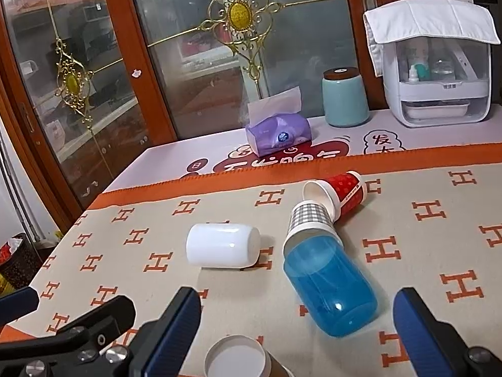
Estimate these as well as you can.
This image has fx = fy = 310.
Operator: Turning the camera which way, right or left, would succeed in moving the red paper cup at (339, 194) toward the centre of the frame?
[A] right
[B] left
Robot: [A] right
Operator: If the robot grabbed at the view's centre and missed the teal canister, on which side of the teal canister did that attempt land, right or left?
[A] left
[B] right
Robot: [A] left
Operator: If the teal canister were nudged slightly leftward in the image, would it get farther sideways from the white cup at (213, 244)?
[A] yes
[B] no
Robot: [B] no
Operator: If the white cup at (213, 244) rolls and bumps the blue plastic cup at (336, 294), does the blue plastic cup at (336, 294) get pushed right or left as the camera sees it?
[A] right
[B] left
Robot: [A] right
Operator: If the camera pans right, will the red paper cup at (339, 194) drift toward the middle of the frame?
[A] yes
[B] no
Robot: [A] yes
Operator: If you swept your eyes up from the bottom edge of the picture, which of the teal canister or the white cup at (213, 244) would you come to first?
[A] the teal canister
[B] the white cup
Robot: [B] the white cup
